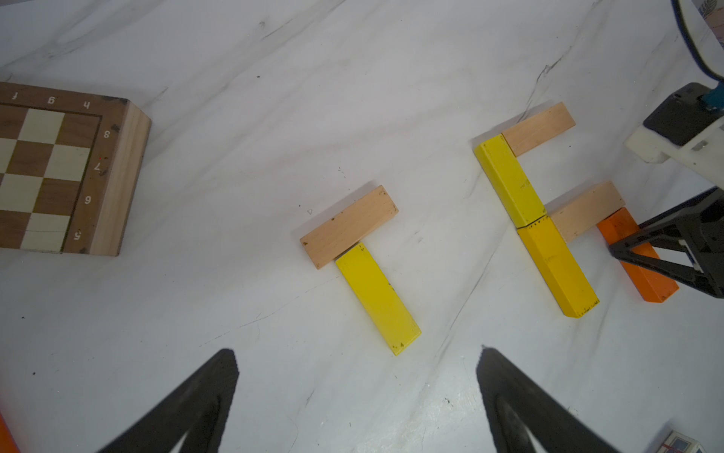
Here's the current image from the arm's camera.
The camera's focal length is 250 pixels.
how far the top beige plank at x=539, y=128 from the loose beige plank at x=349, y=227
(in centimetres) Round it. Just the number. 23
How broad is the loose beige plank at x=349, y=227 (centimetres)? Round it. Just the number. 3
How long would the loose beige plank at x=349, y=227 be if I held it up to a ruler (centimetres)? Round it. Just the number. 9
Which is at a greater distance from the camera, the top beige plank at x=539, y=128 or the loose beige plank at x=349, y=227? top beige plank
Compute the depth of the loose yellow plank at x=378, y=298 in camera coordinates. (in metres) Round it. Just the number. 0.22
